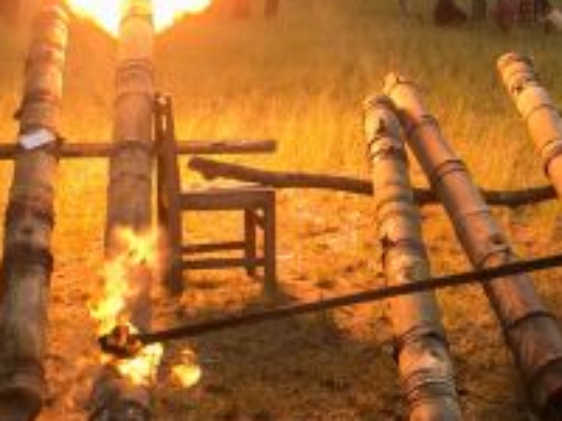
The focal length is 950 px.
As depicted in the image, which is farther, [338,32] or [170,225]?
[338,32]

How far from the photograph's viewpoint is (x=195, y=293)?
741 centimetres

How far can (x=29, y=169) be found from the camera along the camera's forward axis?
264 inches

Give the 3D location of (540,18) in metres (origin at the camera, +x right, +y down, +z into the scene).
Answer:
(6.62, -4.89, 23.28)

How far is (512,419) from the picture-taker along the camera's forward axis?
544 cm

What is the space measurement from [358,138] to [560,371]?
6.11 meters

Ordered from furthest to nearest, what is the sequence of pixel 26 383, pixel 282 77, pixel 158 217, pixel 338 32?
pixel 338 32 > pixel 282 77 > pixel 158 217 > pixel 26 383

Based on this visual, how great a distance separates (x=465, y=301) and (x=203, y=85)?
804cm

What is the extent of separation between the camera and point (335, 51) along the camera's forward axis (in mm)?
17452

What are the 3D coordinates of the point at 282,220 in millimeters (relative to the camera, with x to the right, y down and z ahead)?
(37, 79, 9025)

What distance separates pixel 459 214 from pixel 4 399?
321cm

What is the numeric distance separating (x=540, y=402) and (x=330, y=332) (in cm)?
177

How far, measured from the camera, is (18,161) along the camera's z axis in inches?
270

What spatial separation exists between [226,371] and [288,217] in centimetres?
316

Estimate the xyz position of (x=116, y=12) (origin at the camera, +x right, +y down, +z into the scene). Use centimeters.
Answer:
(-151, -186, 902)

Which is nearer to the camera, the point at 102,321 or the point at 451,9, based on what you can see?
the point at 102,321

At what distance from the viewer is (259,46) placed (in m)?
18.2

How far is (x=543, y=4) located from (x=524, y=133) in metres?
13.4

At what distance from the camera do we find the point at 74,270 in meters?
7.71

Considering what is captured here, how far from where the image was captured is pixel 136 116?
7.23 metres

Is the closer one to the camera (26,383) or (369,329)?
(26,383)

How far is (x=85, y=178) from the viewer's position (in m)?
10.1

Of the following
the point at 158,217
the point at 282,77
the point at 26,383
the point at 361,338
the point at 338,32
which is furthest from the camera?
the point at 338,32
